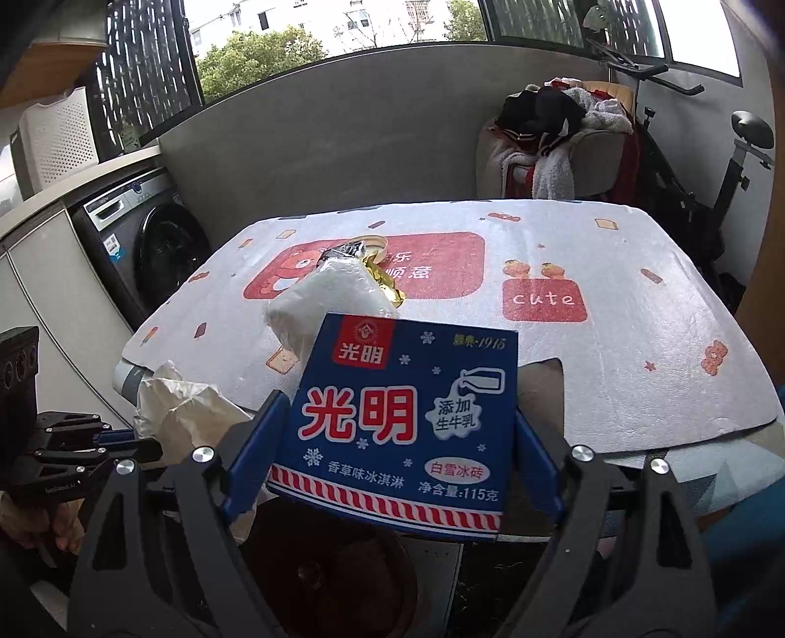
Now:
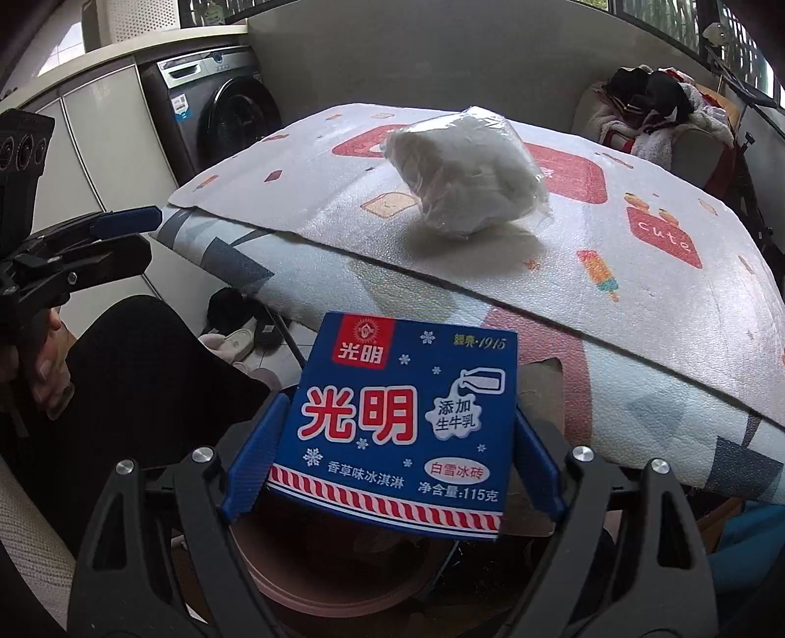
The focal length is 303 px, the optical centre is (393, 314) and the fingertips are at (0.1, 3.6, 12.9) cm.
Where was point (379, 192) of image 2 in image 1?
[279, 344]
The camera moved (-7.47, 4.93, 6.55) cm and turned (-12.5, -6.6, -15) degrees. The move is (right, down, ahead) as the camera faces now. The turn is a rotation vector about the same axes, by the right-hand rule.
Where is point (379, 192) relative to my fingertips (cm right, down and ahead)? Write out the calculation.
Match in image 1: (279, 344)
Lens distortion: too large to triangulate
Depth ~ 27.8 cm
Right of the camera ~ -1.3 cm
Down from the camera ~ -11.9 cm
From the fingertips = (right, down, depth) - fingertips = (-1.3, -11.9, 27.8) - (0.1, 3.6, 12.9) = (-1.4, -15.5, 14.9) cm
Between the fingers? no
